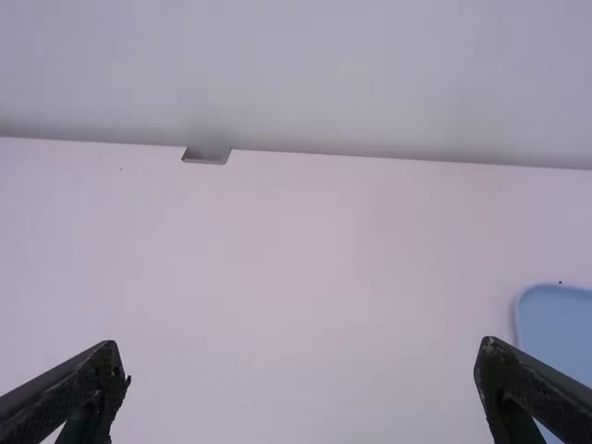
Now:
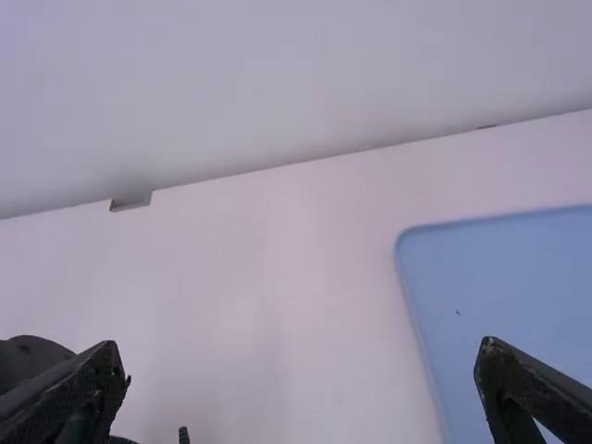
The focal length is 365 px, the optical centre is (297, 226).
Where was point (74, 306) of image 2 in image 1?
[120, 260]
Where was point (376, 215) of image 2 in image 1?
[494, 251]
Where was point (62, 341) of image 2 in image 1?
[99, 297]
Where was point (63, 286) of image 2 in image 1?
[114, 233]
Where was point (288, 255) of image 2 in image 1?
[373, 271]
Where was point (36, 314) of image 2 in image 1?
[81, 258]
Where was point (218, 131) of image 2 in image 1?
[323, 98]
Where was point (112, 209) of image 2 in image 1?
[184, 159]
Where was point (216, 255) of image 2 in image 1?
[288, 246]
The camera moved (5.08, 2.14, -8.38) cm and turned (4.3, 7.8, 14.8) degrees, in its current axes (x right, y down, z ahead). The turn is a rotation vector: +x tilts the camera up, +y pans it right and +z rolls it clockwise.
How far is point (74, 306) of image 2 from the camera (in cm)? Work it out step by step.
Same point in image 1: (120, 260)
Lens distortion: small
Without the rotation = (120, 260) rotated by (-4.3, -7.8, -14.8) degrees = (71, 347)
Disparity in y = 347 − 306 = 41 px
Pixels from centre = 347 − 226 = 121 px
Depth = (focal length × move down − pixels from centre × move ahead) ÷ disparity = (365 × 2.14 − 121 × (-8.38)) ÷ 41 = (781.1 − (-1013.98)) ÷ 41 = 1795.08 ÷ 41 = 43.8 cm
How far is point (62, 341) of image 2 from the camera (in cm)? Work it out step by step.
Same point in image 1: (99, 297)
Lens distortion: small
Without the rotation = (99, 297) rotated by (-4.3, -7.8, -14.8) degrees = (56, 394)
Disparity in y = 394 − 341 = 53 px
Pixels from centre = 394 − 226 = 168 px
Depth = (focal length × move down − pixels from centre × move ahead) ÷ disparity = (365 × 2.14 − 168 × (-8.38)) ÷ 53 = (781.1 − (-1407.84)) ÷ 53 = 2188.94 ÷ 53 = 41.3 cm
